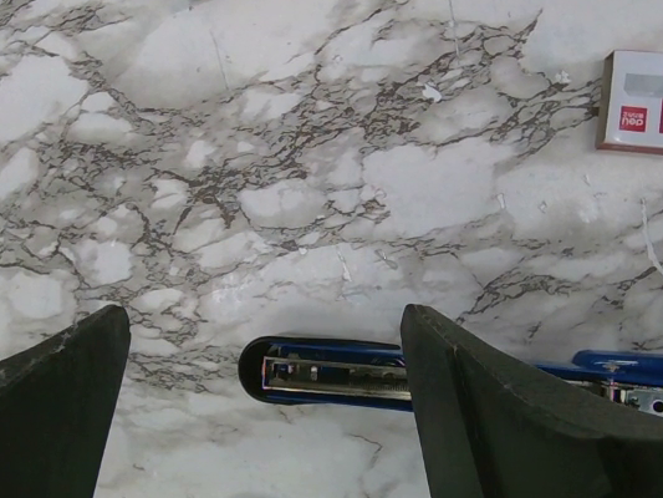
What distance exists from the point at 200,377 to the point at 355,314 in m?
0.079

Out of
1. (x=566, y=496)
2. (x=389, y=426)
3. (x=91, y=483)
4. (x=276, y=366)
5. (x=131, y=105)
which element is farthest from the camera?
(x=131, y=105)

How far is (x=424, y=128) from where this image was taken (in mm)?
245

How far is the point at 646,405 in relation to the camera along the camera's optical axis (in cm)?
20.5

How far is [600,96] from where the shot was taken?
9.31 inches

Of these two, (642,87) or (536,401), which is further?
(642,87)

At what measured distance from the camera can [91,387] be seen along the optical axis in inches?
4.54

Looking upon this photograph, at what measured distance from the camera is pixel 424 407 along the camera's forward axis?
12.9 cm

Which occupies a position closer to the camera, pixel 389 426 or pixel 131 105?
pixel 389 426

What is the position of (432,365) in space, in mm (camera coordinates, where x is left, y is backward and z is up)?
(-22, -122, -26)

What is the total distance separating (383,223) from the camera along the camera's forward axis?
0.803ft

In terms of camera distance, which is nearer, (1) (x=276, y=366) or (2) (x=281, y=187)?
(1) (x=276, y=366)

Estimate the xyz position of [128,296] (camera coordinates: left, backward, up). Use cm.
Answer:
(9.9, -25.7, -2.3)

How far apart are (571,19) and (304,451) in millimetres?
224

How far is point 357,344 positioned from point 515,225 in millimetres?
85

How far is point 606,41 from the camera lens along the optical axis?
0.238 m

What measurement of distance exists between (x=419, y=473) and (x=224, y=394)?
94mm

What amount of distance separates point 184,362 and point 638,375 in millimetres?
190

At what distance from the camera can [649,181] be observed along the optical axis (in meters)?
0.233

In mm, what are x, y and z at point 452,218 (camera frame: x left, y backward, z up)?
(-53, -241, 13)

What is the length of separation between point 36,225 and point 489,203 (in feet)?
0.725

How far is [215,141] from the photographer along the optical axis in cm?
25.6

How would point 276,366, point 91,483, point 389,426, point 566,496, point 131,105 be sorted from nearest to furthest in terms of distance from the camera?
point 566,496 → point 91,483 → point 276,366 → point 389,426 → point 131,105
